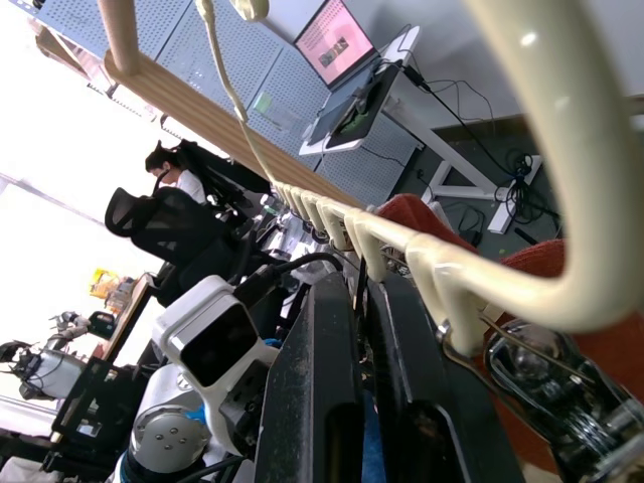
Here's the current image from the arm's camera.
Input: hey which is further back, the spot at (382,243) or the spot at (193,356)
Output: the spot at (193,356)
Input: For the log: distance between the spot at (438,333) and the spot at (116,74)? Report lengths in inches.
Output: about 21 in
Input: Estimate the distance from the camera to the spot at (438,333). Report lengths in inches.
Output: about 3 in
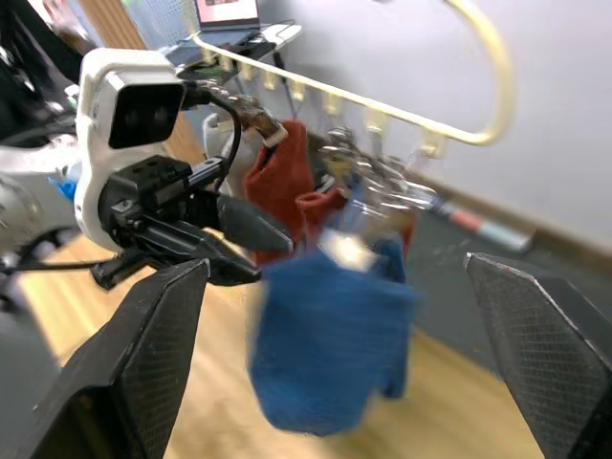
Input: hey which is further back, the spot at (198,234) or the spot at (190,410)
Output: the spot at (190,410)
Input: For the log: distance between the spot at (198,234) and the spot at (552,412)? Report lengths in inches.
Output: about 6 in
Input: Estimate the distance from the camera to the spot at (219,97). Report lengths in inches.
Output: about 10 in
